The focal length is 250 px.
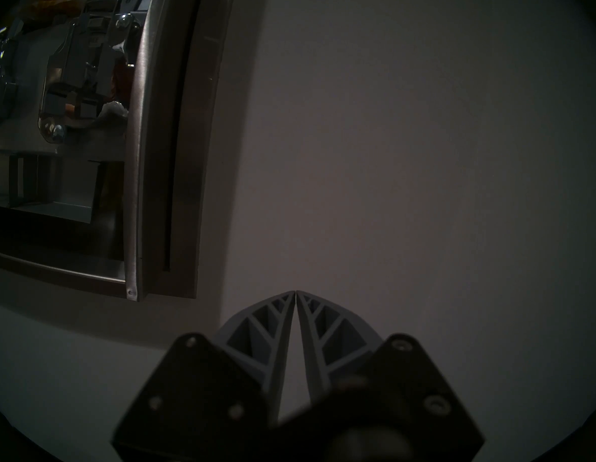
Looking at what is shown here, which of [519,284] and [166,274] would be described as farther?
[519,284]

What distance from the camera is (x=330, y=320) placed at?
9.9cm

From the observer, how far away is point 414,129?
0.214m

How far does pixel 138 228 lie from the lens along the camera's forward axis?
0.145 meters

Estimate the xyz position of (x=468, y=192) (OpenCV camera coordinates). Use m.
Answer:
(0.174, -0.039, 0.233)

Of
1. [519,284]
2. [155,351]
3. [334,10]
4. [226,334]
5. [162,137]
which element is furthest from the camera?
[519,284]

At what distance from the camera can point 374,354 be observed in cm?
7.2

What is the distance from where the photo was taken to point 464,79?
20.7cm

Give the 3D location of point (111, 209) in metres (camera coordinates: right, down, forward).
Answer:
(-0.128, -0.015, 0.154)

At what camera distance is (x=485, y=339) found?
0.913 ft

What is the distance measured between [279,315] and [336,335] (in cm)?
2.3

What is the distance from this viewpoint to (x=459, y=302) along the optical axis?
0.858 ft

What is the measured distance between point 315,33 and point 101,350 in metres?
0.368

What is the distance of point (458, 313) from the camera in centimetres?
26.5

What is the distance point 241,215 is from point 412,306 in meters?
0.202

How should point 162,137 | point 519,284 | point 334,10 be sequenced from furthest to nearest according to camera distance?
point 519,284 > point 334,10 > point 162,137

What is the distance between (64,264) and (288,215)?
178mm

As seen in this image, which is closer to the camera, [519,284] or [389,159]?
[389,159]

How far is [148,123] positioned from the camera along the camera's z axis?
130mm

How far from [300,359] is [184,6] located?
323 mm

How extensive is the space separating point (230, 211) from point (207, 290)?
0.078m

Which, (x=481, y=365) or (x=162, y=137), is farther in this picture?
(x=481, y=365)

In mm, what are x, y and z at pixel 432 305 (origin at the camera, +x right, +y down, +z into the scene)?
(148, 82, 259)
